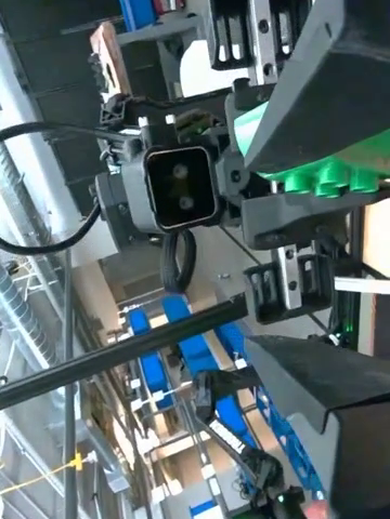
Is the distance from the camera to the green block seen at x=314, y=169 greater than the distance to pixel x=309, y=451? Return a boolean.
True
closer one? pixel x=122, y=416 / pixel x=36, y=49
pixel x=36, y=49
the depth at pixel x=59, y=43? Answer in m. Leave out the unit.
3.35
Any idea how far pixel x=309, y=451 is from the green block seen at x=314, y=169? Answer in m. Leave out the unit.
0.08
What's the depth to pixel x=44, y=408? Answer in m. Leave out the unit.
3.81
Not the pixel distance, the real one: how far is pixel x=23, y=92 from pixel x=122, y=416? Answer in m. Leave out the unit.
3.89
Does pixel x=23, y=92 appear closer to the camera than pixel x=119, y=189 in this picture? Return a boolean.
False
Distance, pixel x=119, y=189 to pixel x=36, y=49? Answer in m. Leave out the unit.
3.91
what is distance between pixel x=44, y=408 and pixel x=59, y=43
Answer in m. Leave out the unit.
3.73
